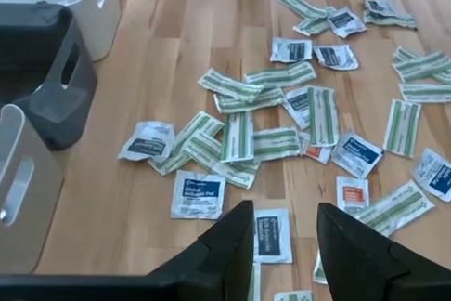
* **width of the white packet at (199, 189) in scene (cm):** 4.9
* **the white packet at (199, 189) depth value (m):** 0.300
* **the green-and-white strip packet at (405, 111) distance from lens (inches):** 14.5
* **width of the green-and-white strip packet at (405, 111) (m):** 0.036
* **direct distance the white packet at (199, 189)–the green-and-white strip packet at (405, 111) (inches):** 10.4
